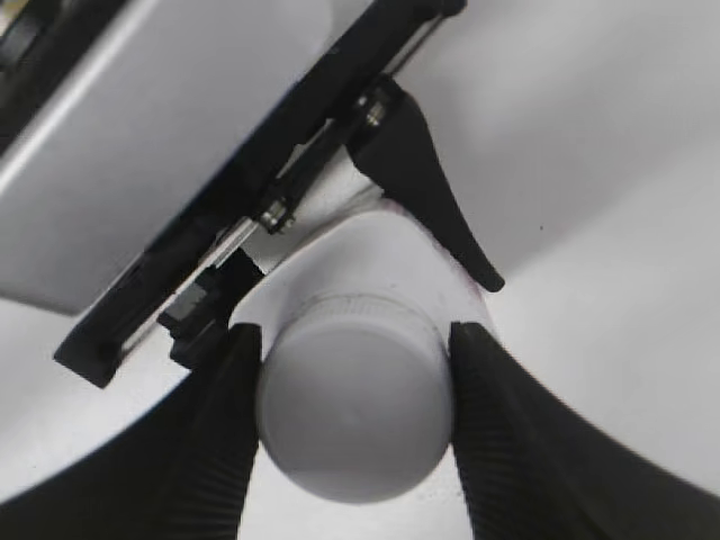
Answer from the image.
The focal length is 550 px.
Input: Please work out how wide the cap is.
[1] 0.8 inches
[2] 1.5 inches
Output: [2] 1.5 inches
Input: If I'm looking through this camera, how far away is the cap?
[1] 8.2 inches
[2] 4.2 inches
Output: [2] 4.2 inches
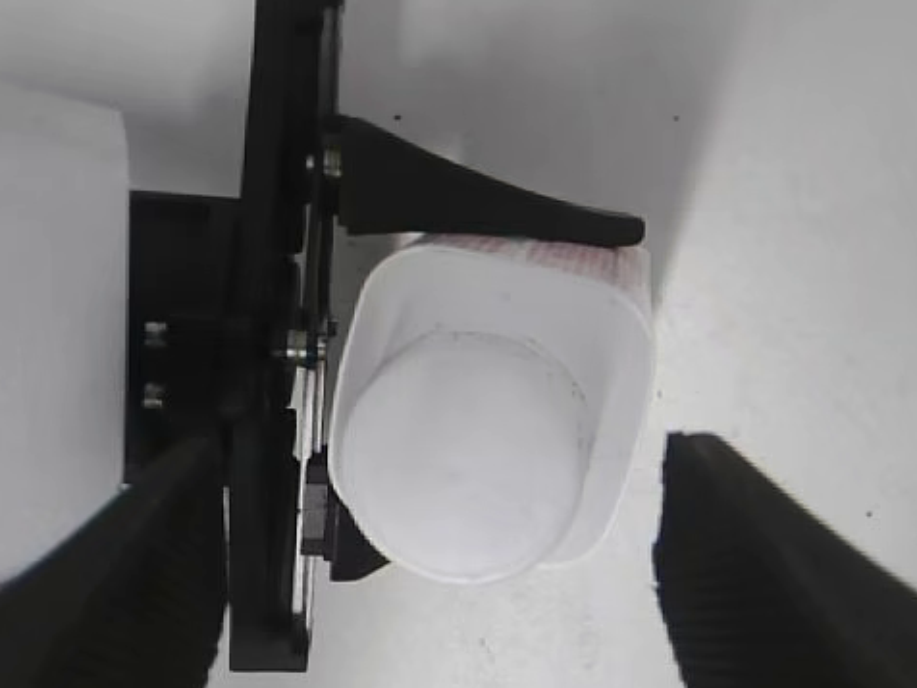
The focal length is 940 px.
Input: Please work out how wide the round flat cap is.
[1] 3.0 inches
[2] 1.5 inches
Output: [2] 1.5 inches
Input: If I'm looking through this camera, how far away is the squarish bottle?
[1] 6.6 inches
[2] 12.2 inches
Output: [1] 6.6 inches
